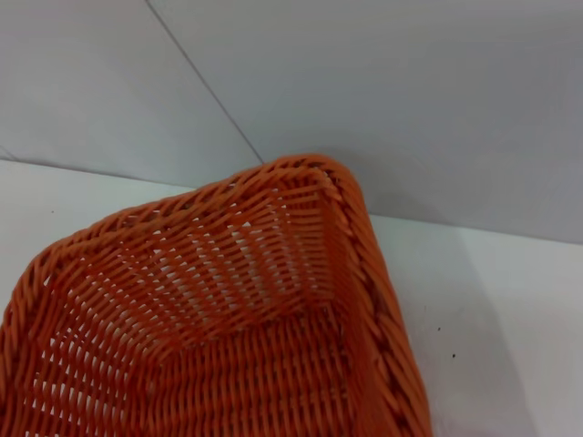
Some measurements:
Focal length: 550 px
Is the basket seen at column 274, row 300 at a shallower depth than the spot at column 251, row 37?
No.

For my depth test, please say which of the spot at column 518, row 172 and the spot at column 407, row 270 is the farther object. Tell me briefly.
The spot at column 407, row 270 is deeper.

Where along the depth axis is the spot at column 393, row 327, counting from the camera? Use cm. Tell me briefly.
About 19.4 centimeters.

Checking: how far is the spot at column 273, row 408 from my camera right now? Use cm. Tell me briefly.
It's 28.5 centimeters away.

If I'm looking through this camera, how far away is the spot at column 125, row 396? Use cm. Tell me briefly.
The camera is 32.1 centimeters from the spot at column 125, row 396.

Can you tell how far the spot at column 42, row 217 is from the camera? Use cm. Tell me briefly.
About 52.0 centimeters.

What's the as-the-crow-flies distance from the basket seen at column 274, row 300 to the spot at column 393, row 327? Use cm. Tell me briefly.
It's about 13.4 centimeters.

